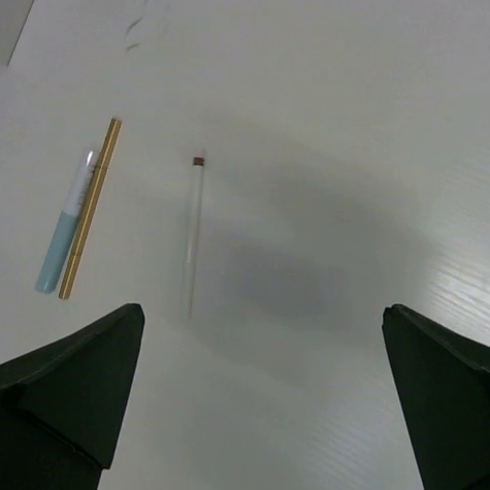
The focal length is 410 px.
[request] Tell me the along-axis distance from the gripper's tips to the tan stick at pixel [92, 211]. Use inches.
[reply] Approx. 6.3 in.
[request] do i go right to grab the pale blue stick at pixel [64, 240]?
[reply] No.
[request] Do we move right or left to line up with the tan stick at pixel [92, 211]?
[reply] Left.
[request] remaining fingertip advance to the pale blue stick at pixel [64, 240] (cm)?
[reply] Approx. 14.3 cm.
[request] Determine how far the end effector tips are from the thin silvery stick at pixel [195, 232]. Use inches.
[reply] Approx. 6.6 in.
